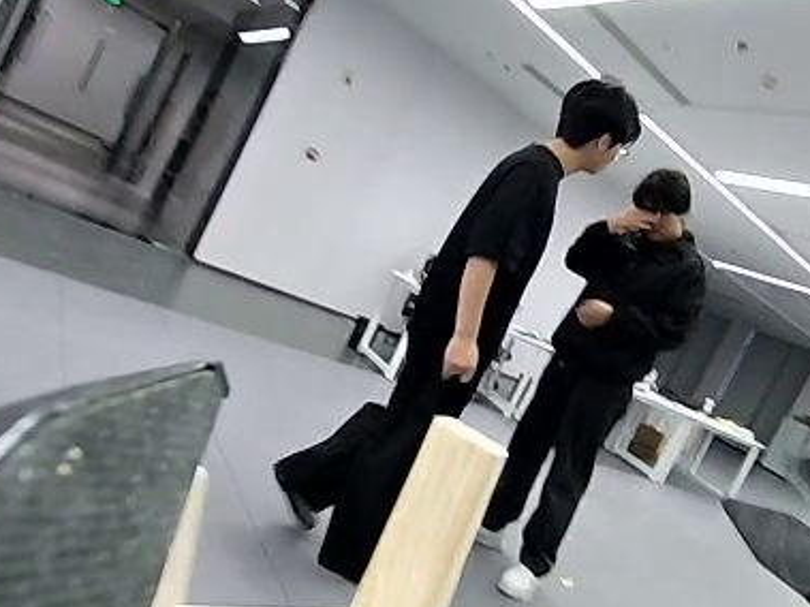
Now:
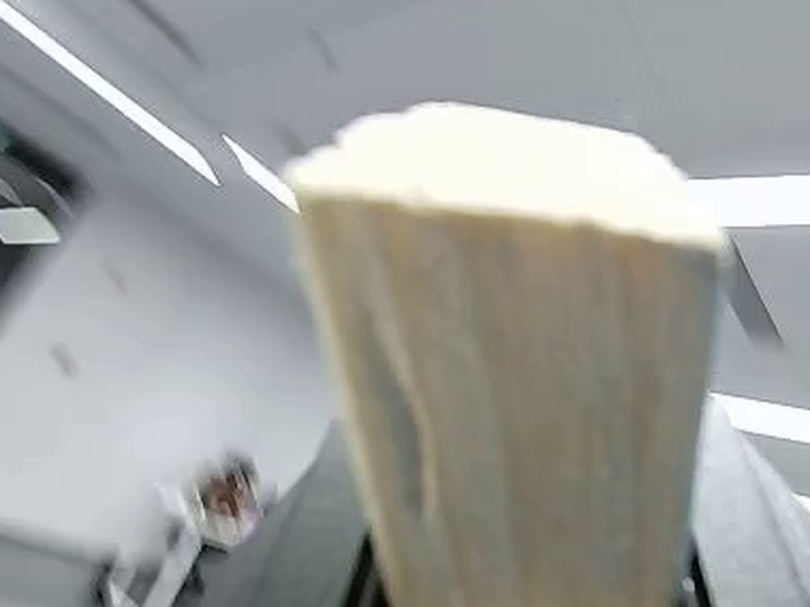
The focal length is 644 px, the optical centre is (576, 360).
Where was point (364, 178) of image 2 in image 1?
moved
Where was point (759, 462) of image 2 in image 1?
moved
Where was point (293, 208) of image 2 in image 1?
moved
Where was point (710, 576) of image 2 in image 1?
moved
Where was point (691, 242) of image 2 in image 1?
moved
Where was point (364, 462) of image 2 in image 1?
moved
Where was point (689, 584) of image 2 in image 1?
moved
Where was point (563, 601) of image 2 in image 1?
out of view
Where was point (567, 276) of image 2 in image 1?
out of view
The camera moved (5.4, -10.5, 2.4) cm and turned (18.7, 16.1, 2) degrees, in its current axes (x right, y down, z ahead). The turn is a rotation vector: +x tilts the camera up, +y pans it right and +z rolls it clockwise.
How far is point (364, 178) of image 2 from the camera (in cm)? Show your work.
Same point in image 1: it moved, so can't triangulate
Depth by eye ≈ 4.7 cm
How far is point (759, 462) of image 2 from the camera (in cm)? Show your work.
Same point in image 1: it moved, so can't triangulate
Depth by eye ≈ 7.0 cm
